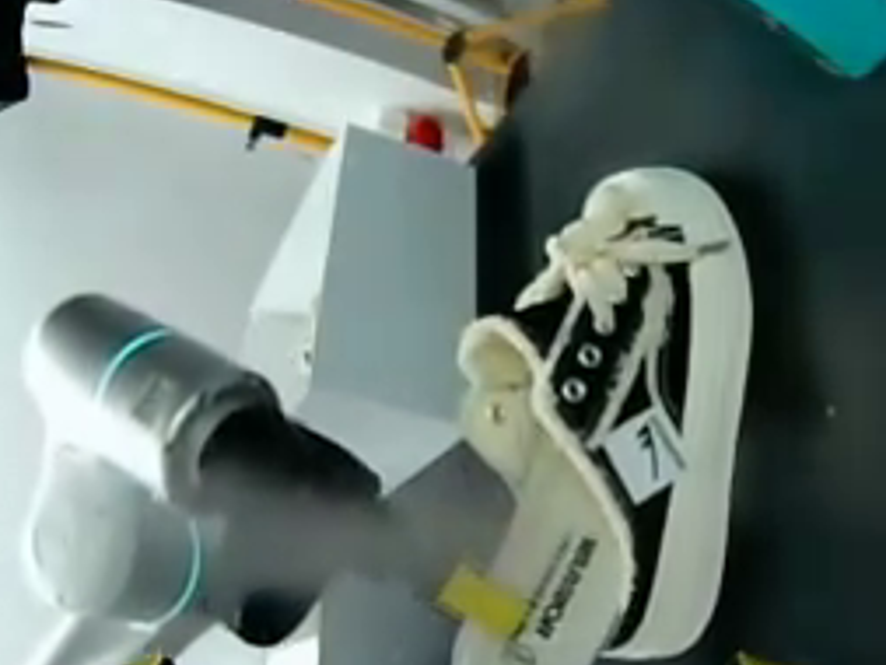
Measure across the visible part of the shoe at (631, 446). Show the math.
True size ~ 12.8 cm
Endpoints: (472, 443), (734, 449)
Size in pixels = sqrt((734 - 472)**2 + (449 - 443)**2) = 262 px
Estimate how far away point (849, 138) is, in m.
0.297
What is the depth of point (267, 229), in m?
2.052
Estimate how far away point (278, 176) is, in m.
2.130
